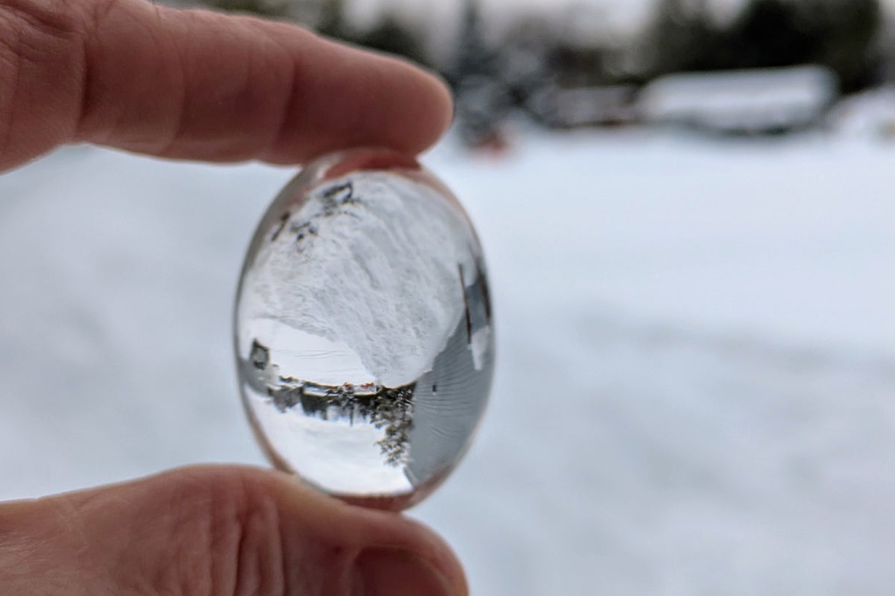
does the camera sit more than 70 mm from the clear crystal egg Yep.
Figure out whether the spot at pixel (362, 83) or the spot at pixel (401, 585) is nearer the camera. spot at pixel (401, 585)
Along the viewing direction, how far away is the spot at pixel (327, 300)? I need it in mm. A rough figure will do. Leave out the unit. 163
